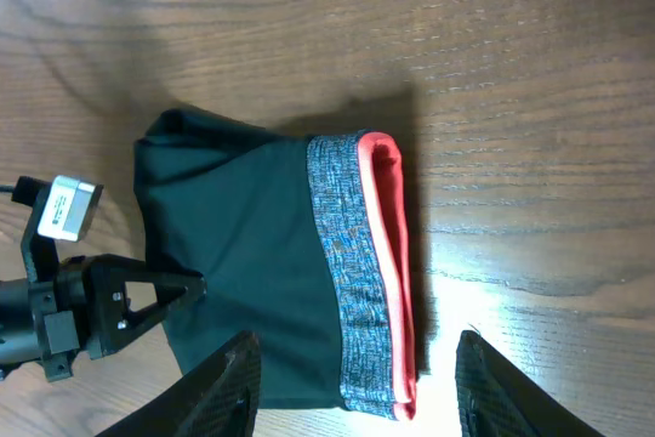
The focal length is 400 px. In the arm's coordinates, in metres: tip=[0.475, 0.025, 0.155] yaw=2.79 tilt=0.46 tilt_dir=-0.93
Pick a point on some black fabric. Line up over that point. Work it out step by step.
Black fabric: pixel (221, 186)
Where the gripper would land: (462, 230)
Offset right in the picture ≈ -0.164 m
Offset up in the picture ≈ 0.023 m
Picture right, in the arm's axes = (cos(yaw), sin(yaw)) = (cos(2.79), sin(2.79)) = (-0.939, 0.344)
Picture up, in the arm's axes = (-sin(yaw), cos(yaw)) = (-0.344, -0.939)
Move = offset right · picture right + offset up · picture up = -0.164 · (-0.939, 0.344) + 0.023 · (-0.344, -0.939) = (0.146, -0.078) m
Goal = tip + move = (0.475, 0.025) + (0.146, -0.078) = (0.621, -0.053) m
Length of the move = √(0.146² + (-0.078)²) = 0.166 m
Lined up before moving (within 0.02 m)? 0.166 ≥ 0.02, so no
